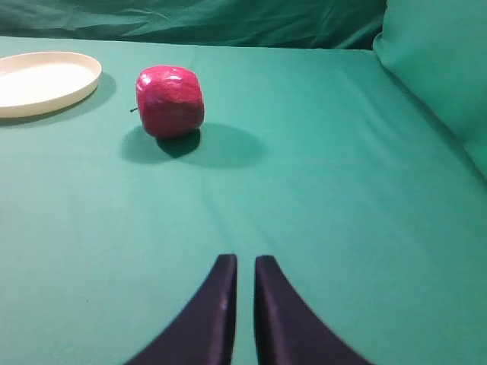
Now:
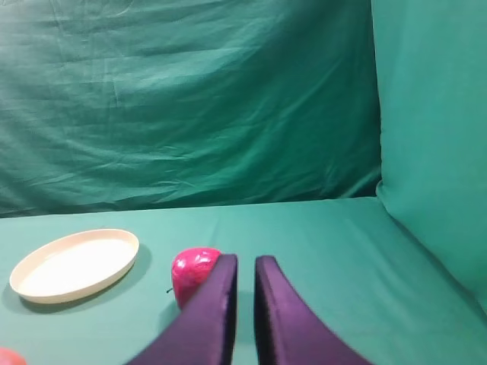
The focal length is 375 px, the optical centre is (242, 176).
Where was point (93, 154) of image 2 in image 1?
out of view
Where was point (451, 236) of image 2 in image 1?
[454, 78]
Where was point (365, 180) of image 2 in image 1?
[363, 31]
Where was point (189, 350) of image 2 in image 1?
on the gripper
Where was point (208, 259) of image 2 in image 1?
[179, 77]
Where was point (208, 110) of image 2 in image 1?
out of view
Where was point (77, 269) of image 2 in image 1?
[29, 89]
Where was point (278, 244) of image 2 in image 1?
[260, 85]
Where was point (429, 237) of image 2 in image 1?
[426, 84]
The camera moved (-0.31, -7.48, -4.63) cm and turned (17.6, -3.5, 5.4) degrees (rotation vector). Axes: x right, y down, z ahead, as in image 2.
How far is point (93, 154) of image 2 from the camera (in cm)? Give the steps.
Same point in image 1: out of view, so can't triangulate
Depth ≈ 79.5 cm
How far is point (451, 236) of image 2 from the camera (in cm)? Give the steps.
Same point in image 1: (454, 78)
Lens distortion: small
With the camera's turn undone = (454, 78) rotated by (-17.6, 3.5, -5.4) degrees = (471, 174)
Parallax in y = 174 − 236 = -62 px
Pixels from centre = 174 − 176 = -2 px
Depth = (focal length × move down − pixels from centre × move ahead) ÷ parallax = (375 × (-7.48) − (-2) × (-4.63)) ÷ (-62) = (-2805 − 9.26) ÷ (-62) = -2814.26 ÷ (-62) = 45.4 cm
